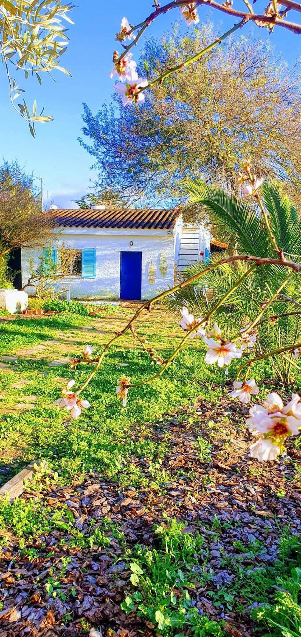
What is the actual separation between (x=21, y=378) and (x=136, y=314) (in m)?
5.86

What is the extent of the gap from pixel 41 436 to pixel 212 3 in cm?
403

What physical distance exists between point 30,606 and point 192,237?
63.9ft

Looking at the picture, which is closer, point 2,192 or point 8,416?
point 8,416

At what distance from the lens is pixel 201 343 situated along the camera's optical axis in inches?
355

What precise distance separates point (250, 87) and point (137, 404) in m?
12.4

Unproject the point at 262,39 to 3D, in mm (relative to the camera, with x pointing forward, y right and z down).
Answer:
(14336, 3559, -8828)

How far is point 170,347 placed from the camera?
8.78m

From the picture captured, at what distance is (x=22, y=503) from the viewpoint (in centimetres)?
312

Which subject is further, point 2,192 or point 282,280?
point 2,192

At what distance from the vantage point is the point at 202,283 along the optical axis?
5.97 m

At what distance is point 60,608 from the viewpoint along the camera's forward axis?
224 centimetres

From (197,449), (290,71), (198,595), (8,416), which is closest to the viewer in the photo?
(198,595)

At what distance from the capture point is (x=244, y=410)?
5176 millimetres

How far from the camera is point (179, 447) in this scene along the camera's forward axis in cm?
408

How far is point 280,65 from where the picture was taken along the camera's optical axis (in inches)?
564

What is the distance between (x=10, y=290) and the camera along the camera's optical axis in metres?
13.7

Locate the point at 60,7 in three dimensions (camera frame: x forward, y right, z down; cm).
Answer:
(230, -46, -158)

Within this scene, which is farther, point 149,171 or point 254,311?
point 149,171

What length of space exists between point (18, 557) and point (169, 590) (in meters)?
0.94

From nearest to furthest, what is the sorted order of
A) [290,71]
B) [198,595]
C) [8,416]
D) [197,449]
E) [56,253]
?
[198,595] → [197,449] → [8,416] → [290,71] → [56,253]

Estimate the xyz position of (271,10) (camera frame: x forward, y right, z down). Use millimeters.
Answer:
(1274, 342, -866)

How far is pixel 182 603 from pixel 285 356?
51.5 inches
